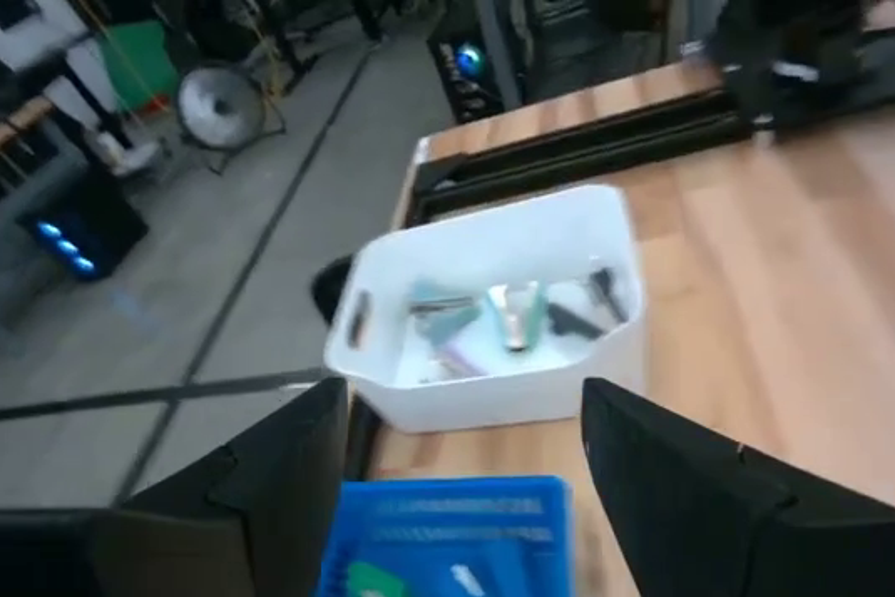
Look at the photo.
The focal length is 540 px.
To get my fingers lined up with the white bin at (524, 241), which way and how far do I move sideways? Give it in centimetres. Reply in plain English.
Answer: Should be 6.8cm right.
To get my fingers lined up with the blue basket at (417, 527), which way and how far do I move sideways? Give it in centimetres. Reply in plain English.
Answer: Should be 1.1cm left.
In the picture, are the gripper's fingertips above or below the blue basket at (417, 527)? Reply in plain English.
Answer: The gripper's fingertips appear above the blue basket at (417, 527) in the picture.
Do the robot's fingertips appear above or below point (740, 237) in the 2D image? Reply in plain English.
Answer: In the 2D image, the robot's fingertips are below point (740, 237).
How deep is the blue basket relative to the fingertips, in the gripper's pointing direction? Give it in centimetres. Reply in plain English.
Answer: Still 14.8cm.
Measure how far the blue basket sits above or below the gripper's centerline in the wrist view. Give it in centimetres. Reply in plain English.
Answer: Approximately 16.7cm down.
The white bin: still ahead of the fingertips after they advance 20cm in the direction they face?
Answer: Yep.
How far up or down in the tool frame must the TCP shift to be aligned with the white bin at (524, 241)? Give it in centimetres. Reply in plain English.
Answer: Move the gripper 3.7cm down.
